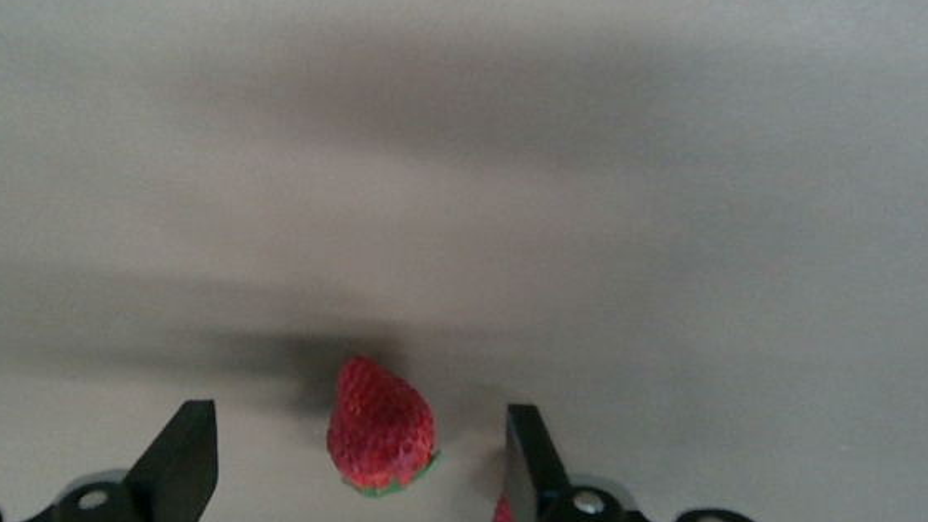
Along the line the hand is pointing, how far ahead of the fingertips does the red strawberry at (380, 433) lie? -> around 0.4 in
